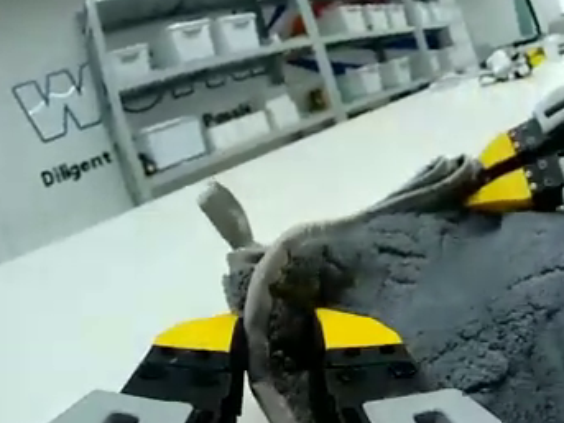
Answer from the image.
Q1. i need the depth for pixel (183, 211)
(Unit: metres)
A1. 0.605 m from the camera.

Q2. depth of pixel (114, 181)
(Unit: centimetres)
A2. Estimated at 223.0 cm.

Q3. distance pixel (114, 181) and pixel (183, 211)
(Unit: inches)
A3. Looks like 75.3 in.

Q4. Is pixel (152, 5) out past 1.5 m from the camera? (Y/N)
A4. Y

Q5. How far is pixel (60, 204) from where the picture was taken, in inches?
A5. Roughly 79.1 in.

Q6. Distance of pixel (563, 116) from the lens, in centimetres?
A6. It's about 17.1 cm away.

